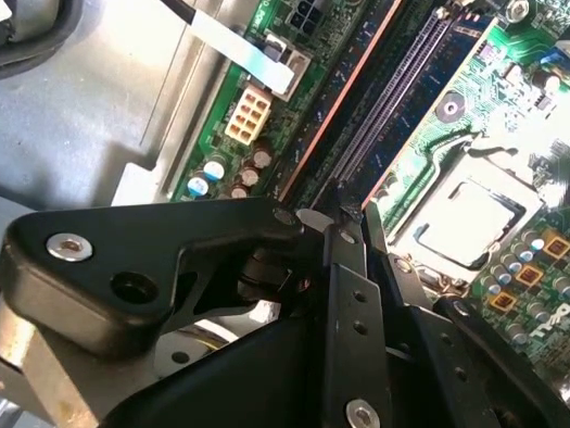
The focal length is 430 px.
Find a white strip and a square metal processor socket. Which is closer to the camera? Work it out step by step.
White strip: at (271, 73), depth ≈ 13.7 cm
Square metal processor socket: at (469, 217), depth ≈ 19.0 cm
Comparison: 13.7 < 19.0
Closer: white strip
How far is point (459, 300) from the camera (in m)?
0.12
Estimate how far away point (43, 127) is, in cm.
18.0
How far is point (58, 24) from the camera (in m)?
0.15
